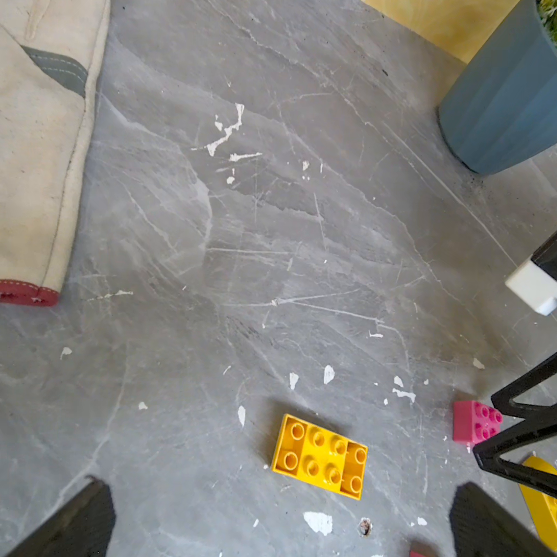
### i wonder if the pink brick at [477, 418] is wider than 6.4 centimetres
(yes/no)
no

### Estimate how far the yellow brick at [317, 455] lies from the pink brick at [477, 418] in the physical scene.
15.7 centimetres

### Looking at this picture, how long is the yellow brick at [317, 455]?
6.0 centimetres

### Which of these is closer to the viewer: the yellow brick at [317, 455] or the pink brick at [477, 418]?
the yellow brick

